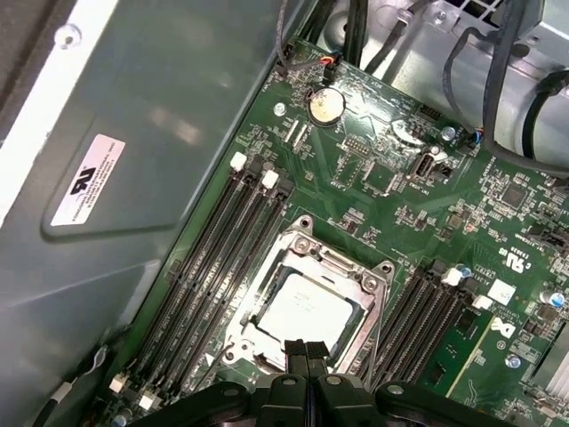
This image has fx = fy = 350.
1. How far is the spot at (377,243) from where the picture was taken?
Around 0.210 m.
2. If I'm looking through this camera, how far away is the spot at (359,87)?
Around 0.209 m.
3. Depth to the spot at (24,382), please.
Around 0.140 m.
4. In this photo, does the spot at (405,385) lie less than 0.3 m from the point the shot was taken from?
Yes.
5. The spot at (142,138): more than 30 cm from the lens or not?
No.
